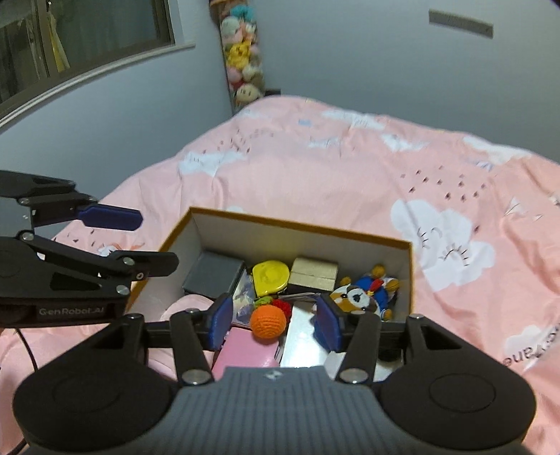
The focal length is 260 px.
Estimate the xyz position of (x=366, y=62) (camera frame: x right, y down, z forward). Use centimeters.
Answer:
(53.5, -101.2, 136.5)

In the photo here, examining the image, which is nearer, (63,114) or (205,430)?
(205,430)

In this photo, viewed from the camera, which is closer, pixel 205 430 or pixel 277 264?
pixel 205 430

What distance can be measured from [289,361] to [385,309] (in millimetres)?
134

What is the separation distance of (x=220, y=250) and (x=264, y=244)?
0.260ft

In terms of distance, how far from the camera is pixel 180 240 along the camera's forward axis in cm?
34.0

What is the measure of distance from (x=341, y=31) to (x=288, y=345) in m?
1.68

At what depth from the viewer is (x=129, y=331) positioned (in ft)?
0.23

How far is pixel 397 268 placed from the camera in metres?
0.31

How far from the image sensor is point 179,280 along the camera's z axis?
34.7 cm

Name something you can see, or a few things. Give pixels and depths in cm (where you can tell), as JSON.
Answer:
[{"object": "yellow tape measure", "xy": [270, 277], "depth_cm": 34.9}, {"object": "open cardboard box", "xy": [298, 222]}, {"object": "gold box", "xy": [314, 271], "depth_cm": 33.2}, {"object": "dark grey box", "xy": [212, 274], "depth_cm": 36.7}, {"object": "pink cloud-print bedspread", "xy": [388, 165]}, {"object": "window", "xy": [65, 47]}]

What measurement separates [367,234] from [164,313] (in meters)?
0.27

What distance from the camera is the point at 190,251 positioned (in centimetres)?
36.9

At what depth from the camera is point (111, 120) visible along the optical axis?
3.727 ft

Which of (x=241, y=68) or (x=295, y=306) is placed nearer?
(x=295, y=306)

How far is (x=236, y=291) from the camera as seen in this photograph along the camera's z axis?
359 mm

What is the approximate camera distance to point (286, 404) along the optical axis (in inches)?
1.83

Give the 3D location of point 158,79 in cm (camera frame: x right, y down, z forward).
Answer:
(-71.1, -88.6, 130.1)
